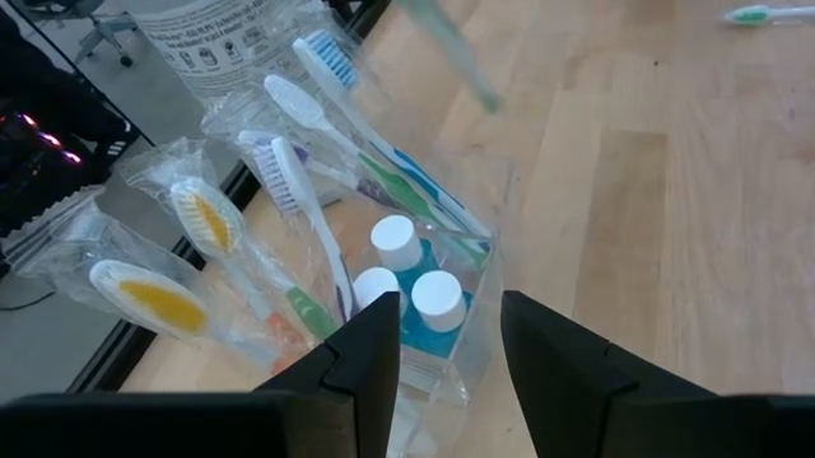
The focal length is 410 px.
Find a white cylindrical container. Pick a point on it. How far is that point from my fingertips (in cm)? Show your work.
Where the fingertips would meet: pixel (448, 305), depth ≈ 11.0 cm
White cylindrical container: pixel (437, 294), depth ≈ 18.1 cm
Forward = object depth − fingertip depth = 18.1 − 11.0 = 7.1 cm
Right of the fingertips ≈ 0.2 cm
Down from the fingertips ≈ 0.8 cm
Distance = √(forward² + right² + down²) = √(7.1² + 0.2² + 0.8²) = 7.1 cm
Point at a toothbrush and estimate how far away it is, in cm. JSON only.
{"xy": [284, 177], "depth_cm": 16.5}
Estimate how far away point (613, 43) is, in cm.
40.1
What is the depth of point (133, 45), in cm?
311.8
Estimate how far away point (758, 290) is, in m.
0.238
